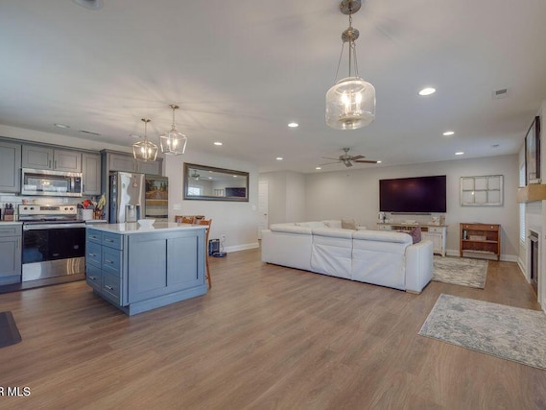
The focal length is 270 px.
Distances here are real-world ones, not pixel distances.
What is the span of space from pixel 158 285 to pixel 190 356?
1.27 m

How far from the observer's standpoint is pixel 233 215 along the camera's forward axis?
7473 mm

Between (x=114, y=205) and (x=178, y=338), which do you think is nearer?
(x=178, y=338)

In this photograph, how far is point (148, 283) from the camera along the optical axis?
10.4ft

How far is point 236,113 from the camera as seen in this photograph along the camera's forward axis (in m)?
3.74

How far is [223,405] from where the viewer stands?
1663mm

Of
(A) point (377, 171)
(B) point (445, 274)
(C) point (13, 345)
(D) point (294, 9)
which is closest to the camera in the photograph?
(D) point (294, 9)

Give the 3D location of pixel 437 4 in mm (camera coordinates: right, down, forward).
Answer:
(1050, -1279, 1663)

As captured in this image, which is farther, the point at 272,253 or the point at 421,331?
the point at 272,253

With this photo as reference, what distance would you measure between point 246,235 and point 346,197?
3.61m

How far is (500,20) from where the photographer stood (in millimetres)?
1786

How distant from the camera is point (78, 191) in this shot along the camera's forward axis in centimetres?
496

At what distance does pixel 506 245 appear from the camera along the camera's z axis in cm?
608

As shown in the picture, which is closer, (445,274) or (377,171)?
(445,274)

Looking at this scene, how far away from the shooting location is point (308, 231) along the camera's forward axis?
491 cm

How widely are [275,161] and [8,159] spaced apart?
530 centimetres

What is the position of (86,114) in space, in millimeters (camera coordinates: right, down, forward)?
(-2578, -1255, 3861)

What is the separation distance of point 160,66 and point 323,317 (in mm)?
3021

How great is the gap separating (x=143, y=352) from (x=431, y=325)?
2.73 metres

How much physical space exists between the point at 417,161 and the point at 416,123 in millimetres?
3690

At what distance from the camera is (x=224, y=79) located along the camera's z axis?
2.76m

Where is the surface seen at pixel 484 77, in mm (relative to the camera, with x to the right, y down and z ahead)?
(2091, -1261, 2556)

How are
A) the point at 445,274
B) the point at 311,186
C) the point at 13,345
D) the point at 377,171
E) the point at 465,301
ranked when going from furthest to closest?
the point at 311,186, the point at 377,171, the point at 445,274, the point at 465,301, the point at 13,345
